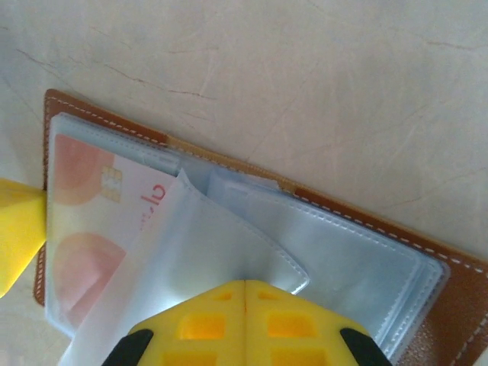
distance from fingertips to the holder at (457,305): 6cm
